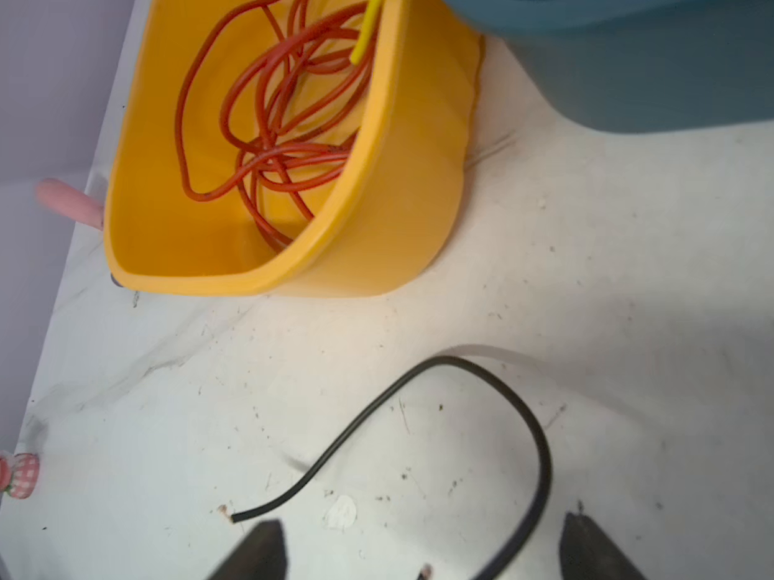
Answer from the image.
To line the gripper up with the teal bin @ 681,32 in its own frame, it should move 2.0 inches right and 3.7 inches up.
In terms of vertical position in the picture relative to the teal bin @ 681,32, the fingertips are further down.
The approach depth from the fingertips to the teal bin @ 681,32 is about 1.2 inches.
